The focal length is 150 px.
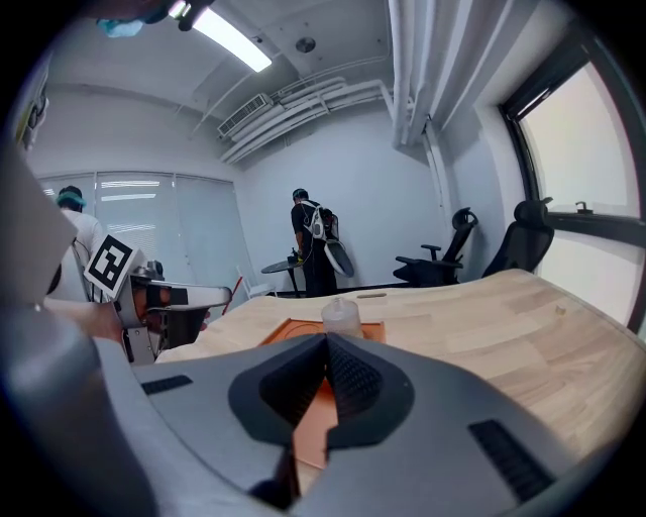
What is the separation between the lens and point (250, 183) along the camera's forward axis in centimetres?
245.9

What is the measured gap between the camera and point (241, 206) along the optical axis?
8.164ft

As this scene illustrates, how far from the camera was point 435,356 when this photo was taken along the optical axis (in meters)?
0.23

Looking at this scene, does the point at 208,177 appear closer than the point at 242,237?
Yes

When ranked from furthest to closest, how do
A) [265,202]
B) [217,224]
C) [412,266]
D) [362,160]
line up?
[265,202] > [217,224] > [362,160] > [412,266]

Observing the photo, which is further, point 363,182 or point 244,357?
point 363,182

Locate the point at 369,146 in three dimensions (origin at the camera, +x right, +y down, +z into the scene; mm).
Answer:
(607, -1496, 1764)

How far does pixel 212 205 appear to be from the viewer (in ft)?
6.60

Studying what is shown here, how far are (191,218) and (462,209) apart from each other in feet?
9.98

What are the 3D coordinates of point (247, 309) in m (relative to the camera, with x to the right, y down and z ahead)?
(-0.385, 0.261, 0.693)

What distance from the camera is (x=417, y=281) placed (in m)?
1.24

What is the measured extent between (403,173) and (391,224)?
0.70m

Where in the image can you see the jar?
(341, 315)

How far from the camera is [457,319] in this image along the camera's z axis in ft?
1.01

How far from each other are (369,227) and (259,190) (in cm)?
195.4

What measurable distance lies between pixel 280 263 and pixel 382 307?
1909 mm

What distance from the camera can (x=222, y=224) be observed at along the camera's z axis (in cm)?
216.9

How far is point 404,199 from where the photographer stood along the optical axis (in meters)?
1.77
